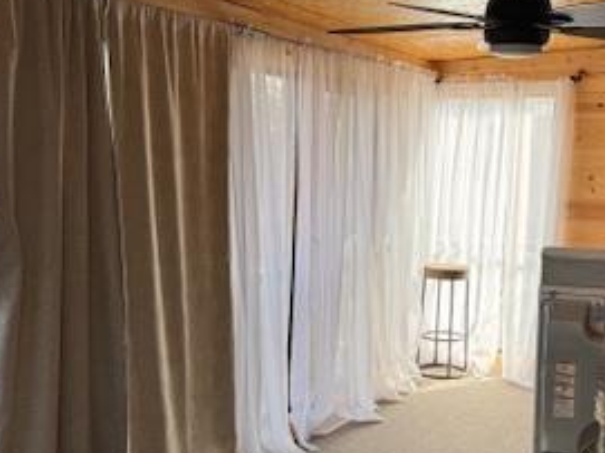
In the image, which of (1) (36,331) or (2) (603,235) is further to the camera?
(2) (603,235)

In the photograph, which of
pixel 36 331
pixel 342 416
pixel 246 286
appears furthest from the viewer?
pixel 342 416

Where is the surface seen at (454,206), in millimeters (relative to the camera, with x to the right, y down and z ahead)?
(1096, -138, 6501)

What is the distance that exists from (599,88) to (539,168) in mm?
647

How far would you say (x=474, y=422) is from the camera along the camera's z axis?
5399 mm

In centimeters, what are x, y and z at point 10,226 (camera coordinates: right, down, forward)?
(-96, 0, 300)

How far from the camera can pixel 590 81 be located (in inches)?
235

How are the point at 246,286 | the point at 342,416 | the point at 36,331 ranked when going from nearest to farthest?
the point at 36,331 < the point at 246,286 < the point at 342,416

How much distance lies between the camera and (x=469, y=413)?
5.58 metres

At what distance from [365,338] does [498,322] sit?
1395 mm

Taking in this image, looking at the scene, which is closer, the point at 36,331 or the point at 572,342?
the point at 36,331

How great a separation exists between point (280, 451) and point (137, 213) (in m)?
1.83

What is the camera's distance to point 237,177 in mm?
4241

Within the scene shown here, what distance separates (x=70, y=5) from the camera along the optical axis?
318 cm

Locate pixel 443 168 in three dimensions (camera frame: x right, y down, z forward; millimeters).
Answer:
(1015, -410, 6514)

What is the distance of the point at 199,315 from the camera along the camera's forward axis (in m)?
3.80

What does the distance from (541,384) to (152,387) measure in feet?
7.73

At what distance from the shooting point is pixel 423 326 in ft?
22.4

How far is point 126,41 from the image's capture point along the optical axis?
11.1 ft

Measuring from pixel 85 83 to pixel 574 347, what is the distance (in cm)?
298

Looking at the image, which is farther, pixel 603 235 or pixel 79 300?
pixel 603 235

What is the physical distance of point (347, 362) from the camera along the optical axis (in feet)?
17.7

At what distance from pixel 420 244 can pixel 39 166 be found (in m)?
3.64
